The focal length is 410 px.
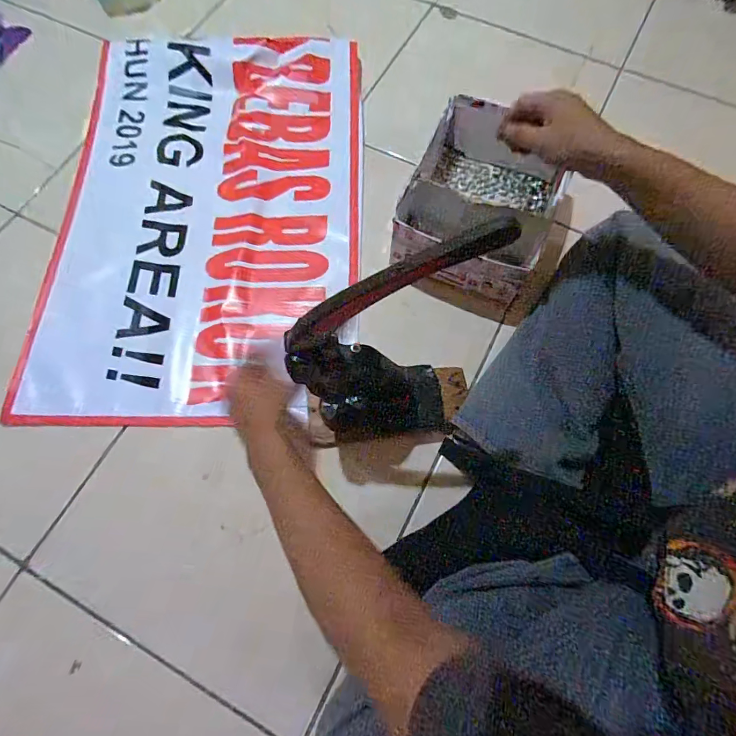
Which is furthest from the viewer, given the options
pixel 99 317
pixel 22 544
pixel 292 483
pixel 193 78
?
pixel 193 78

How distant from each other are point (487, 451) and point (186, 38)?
0.92m

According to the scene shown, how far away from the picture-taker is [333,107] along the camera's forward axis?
0.76m

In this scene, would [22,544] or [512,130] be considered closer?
[512,130]

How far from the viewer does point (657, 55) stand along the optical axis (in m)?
0.95

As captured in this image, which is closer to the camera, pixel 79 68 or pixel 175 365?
pixel 175 365

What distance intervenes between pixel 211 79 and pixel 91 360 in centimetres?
57.7

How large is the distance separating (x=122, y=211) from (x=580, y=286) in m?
0.73

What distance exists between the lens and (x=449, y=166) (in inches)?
27.52

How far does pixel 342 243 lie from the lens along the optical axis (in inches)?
26.41

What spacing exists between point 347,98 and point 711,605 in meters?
0.87

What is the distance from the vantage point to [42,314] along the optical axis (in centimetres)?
63.9

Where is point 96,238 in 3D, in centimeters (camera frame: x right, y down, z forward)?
(-44.6, -21.4, 67.9)

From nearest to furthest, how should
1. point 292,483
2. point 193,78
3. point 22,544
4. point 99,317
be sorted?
point 292,483
point 22,544
point 99,317
point 193,78

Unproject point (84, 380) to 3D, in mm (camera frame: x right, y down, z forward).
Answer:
(-410, 18, 594)

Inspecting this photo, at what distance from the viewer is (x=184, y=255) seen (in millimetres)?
668

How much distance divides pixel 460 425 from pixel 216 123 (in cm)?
69.9

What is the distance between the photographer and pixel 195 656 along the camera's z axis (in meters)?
0.48

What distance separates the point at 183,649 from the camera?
0.48 meters

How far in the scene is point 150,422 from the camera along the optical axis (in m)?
0.57

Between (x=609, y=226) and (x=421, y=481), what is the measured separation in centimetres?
42.1

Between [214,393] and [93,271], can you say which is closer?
[214,393]

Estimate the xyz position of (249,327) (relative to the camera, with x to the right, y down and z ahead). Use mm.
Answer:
(-179, -61, 623)
